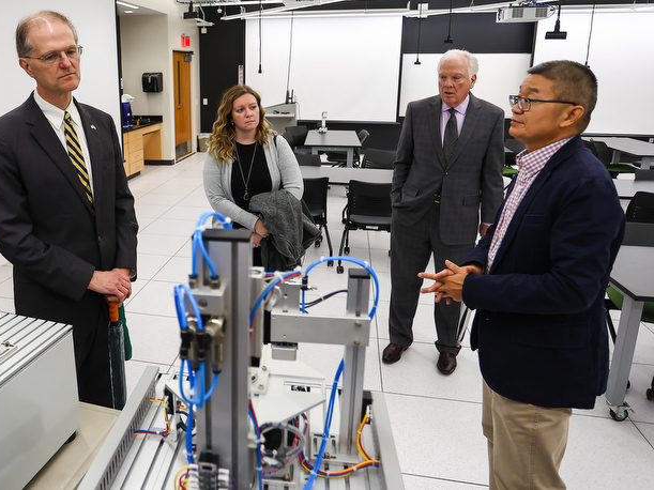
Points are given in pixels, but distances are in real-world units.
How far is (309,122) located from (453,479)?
925 centimetres

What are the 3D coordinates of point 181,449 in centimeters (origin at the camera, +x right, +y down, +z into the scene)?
(-31, 43, 105)

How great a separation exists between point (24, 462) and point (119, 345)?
0.68m

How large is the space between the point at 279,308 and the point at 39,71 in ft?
4.06

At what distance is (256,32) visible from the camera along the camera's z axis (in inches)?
412

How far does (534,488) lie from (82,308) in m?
1.61

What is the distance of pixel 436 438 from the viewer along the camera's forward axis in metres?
2.44

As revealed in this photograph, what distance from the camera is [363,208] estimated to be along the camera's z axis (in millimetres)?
4679

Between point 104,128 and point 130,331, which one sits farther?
point 130,331

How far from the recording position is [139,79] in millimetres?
9065

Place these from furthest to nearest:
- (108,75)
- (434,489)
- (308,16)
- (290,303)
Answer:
(308,16) → (108,75) → (434,489) → (290,303)

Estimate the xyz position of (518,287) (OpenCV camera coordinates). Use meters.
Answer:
(0.52, 0.12, 1.42)

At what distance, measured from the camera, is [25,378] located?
4.09 feet

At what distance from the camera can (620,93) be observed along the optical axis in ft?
31.9

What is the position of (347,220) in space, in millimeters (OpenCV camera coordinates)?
(187, -228, 4795)

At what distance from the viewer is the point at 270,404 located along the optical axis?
3.21 feet

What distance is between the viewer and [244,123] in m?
2.40

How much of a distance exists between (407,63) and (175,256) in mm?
7290

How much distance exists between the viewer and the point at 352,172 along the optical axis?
5120 mm

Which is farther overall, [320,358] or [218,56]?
[218,56]

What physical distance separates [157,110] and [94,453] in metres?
8.68

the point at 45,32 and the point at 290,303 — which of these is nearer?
the point at 290,303

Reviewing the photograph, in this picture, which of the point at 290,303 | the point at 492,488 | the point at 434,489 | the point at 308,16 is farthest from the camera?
the point at 308,16
